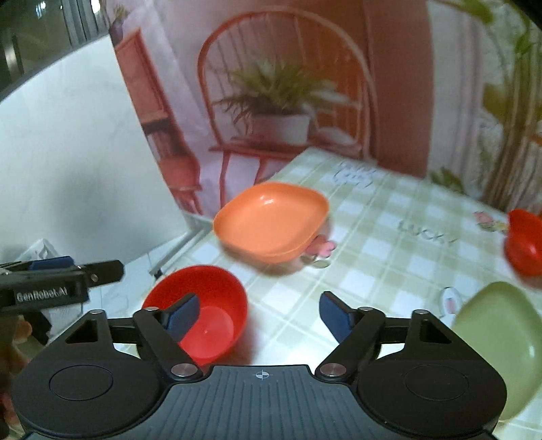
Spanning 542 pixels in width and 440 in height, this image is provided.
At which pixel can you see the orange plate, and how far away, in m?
[271,220], 0.383 m

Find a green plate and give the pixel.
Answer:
(498, 338)

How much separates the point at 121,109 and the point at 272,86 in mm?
660

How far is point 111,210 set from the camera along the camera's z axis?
0.989m

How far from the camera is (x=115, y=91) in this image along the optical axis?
2.413 ft

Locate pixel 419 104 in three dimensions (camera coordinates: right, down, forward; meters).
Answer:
(0.283, -0.234, 0.339)

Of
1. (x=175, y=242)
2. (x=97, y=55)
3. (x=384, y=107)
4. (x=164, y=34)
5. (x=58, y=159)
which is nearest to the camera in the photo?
(x=384, y=107)

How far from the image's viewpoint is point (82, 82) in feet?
2.124

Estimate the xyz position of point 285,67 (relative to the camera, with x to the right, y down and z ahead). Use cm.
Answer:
(5.0, -33.8, 42.5)

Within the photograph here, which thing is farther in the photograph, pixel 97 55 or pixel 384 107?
pixel 97 55

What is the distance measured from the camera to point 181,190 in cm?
91.1

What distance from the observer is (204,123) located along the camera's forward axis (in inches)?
25.54

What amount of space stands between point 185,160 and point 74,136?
0.504 m

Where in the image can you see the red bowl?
(203, 305)

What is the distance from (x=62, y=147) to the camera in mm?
737

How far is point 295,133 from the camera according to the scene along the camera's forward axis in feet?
1.831

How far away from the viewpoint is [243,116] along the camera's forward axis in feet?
1.908

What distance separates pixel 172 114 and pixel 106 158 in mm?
415

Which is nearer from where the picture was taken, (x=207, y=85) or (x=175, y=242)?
(x=207, y=85)

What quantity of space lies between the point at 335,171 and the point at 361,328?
0.433 m
